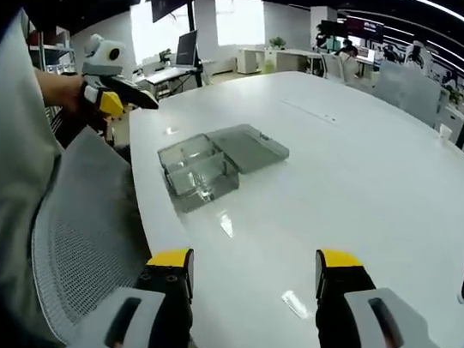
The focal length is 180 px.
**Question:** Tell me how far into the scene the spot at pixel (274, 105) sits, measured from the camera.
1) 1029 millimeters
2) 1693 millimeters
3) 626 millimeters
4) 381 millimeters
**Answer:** 3

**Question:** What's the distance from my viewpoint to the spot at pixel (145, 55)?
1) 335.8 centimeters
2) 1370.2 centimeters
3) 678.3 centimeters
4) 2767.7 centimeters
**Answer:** 1

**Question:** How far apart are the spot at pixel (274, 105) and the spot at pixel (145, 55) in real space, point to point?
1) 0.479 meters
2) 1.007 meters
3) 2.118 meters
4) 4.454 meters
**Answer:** 4

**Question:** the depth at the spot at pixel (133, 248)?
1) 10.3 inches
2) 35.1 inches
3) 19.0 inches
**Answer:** 1

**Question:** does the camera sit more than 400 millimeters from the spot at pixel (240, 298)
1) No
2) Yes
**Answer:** 1

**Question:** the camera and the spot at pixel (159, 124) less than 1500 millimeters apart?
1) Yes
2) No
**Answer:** 1

